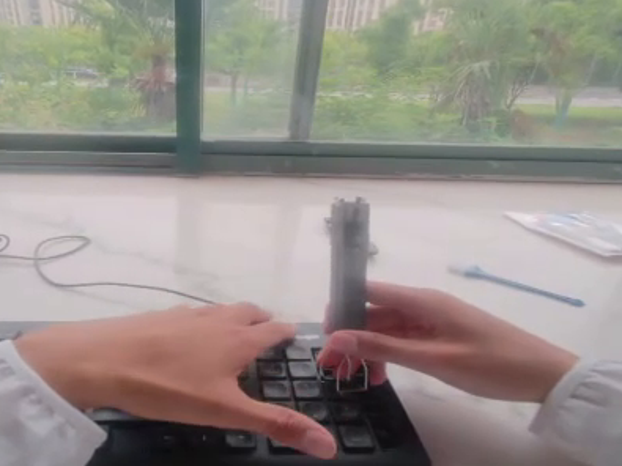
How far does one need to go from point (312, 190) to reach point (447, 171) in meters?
0.26

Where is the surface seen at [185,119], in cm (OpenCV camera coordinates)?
(-20.3, -24.5, 76.7)

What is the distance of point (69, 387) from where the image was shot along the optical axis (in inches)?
7.51

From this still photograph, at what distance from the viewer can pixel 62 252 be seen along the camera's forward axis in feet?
1.57

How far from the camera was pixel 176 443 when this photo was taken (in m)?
0.25

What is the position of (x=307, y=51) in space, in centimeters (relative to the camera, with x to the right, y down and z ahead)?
(-0.9, -38.4, 79.1)

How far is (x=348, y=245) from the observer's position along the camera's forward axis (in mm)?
304

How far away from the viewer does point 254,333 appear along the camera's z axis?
27.9 cm

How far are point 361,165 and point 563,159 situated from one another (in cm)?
34.3

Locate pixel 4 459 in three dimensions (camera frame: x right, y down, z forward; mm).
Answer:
(-109, 108, 159)

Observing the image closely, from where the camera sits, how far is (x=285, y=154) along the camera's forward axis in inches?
33.12

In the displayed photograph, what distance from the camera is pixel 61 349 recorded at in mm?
200

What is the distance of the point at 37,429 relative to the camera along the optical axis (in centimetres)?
17.2

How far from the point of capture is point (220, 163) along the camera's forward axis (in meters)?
0.83
